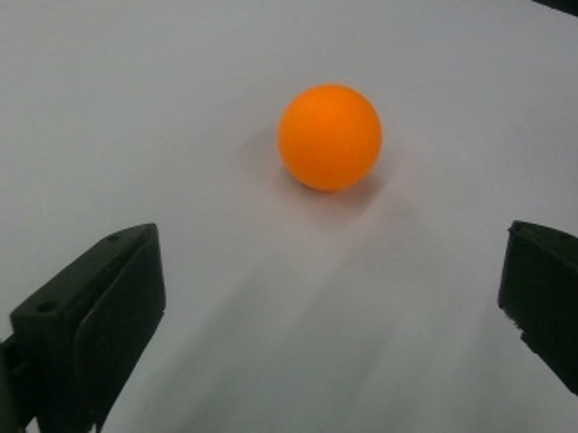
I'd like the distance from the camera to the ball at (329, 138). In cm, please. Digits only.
13
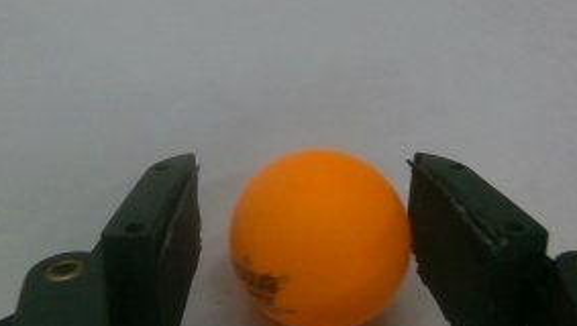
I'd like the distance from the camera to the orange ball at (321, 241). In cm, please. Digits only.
8
